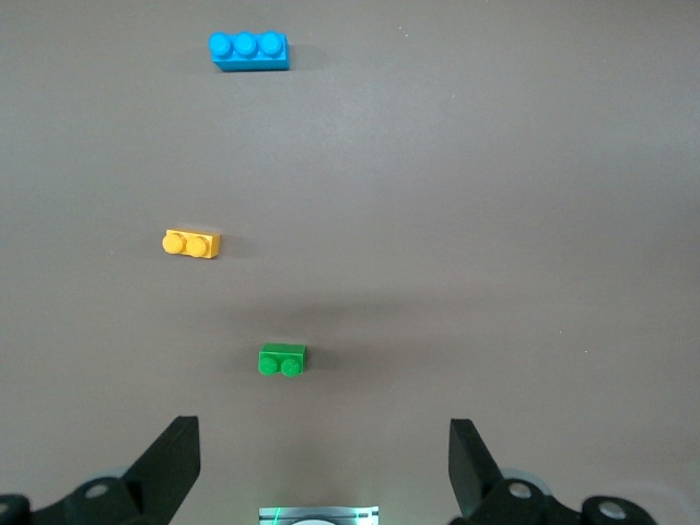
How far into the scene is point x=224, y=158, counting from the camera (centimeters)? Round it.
Roughly 59 cm from the viewpoint.
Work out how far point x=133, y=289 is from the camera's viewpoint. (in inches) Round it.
25 in, roughly.
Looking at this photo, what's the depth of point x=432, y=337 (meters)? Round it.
Point x=432, y=337 sits about 0.64 m away.
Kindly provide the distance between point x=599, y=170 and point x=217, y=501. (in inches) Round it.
My estimate is 31 in.
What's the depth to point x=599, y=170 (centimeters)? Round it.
About 61 cm from the camera.
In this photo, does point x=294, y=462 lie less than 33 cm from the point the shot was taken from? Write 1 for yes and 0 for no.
0
